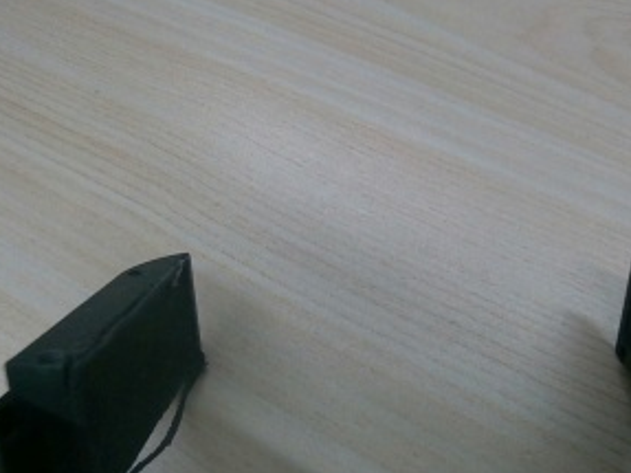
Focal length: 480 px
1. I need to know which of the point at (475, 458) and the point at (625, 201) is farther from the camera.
point at (625, 201)
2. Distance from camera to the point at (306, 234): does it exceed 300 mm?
No
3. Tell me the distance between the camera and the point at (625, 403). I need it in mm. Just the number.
89
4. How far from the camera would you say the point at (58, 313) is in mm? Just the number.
111
